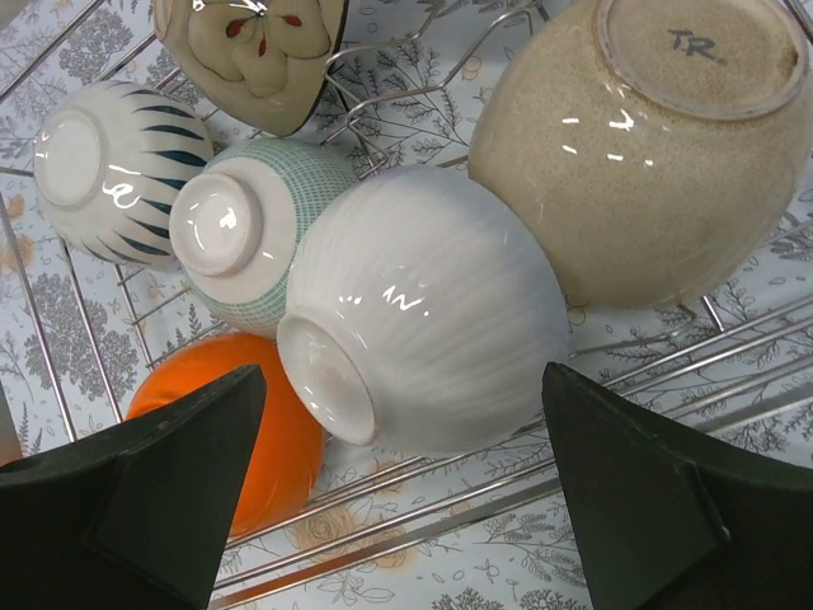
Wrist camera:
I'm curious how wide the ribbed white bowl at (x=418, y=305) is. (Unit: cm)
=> 9.8cm
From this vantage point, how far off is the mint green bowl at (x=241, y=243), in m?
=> 0.223m
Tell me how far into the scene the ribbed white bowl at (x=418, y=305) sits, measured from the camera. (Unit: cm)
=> 15.1cm
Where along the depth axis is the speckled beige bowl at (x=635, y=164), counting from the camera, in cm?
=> 13.9cm
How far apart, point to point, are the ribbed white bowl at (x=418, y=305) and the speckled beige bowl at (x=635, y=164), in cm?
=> 7.3cm
